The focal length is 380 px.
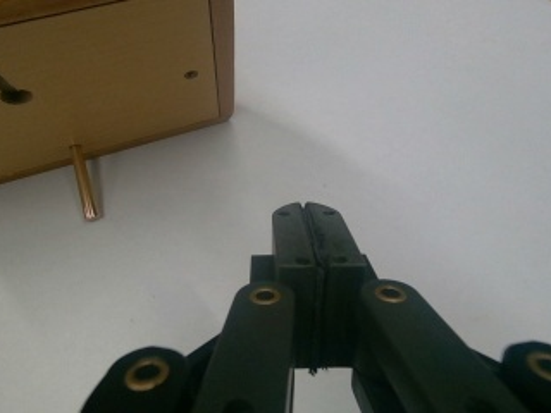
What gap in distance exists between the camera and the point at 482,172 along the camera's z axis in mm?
202

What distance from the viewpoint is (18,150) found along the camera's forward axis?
7.12 inches

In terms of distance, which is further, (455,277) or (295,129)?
(295,129)

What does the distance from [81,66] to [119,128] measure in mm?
47

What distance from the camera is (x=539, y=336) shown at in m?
0.157

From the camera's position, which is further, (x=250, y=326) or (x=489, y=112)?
(x=489, y=112)

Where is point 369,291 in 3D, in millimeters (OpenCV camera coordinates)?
(18, 16, 71)

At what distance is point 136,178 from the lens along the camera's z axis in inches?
8.02

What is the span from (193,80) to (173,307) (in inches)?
4.21

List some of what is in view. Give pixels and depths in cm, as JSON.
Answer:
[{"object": "brass peg", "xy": [86, 184], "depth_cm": 19.0}]

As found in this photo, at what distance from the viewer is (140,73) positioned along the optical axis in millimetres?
164

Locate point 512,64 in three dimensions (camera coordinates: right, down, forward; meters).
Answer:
(0.158, -0.095, 0.249)

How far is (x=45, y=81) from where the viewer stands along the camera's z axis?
0.490ft

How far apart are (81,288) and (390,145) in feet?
0.576

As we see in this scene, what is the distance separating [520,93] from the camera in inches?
9.20

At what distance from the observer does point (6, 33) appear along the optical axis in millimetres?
125

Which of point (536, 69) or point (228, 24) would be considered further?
point (536, 69)

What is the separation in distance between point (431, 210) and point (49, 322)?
0.613ft
